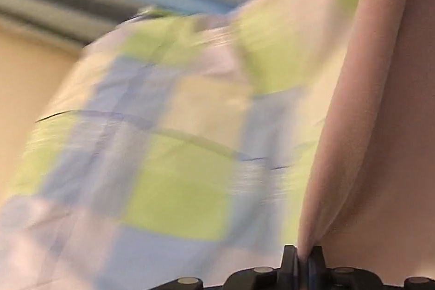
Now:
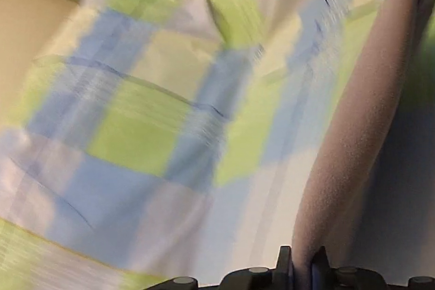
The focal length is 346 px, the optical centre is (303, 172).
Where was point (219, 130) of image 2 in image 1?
[274, 183]
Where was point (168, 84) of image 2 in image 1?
[207, 135]
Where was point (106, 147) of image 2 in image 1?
[146, 212]
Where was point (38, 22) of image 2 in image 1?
[34, 80]
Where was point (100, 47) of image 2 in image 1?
[120, 97]
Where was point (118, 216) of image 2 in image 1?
out of view
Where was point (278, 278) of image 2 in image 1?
on the gripper
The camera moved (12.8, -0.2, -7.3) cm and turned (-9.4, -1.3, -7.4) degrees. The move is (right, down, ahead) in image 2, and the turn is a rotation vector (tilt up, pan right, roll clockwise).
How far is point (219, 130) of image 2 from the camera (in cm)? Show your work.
Match in image 1: (274, 183)
Lens distortion: small
Corrected for the turn = (274, 183) rotated by (9.4, 1.3, 7.4) degrees = (284, 123)
Parallax in x = 284 - 219 = 65 px
Pixels from centre = 284 - 303 = -19 px
Depth = (focal length * move right - pixels from centre * move ahead) / parallax = (346 * 12.8 - (-19) * (-7.3)) / 65 = (4428.8 - 138.7) / 65 = 4290.1 / 65 = 66.0 cm
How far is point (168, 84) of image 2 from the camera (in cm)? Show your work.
Match in image 1: (207, 135)
Lens distortion: too large to triangulate
Depth ≈ 62.4 cm
